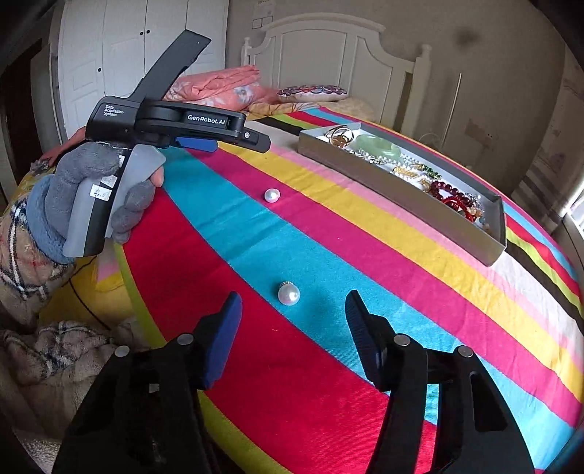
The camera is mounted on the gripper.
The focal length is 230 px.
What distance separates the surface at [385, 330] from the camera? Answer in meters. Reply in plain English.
Relative to the camera, the surface at [385, 330] sits at a depth of 0.082 meters.
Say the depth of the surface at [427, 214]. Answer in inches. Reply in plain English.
The camera is separated from the surface at [427, 214] by 8.1 inches.
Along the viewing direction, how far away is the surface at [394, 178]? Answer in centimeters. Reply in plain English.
Along the camera's viewing axis, the surface at [394, 178] is 21.6 centimeters out.
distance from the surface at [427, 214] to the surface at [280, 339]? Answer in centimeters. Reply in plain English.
The surface at [427, 214] and the surface at [280, 339] are 18.9 centimeters apart.
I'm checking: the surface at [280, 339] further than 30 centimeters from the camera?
No.
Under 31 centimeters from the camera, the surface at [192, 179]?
Yes.
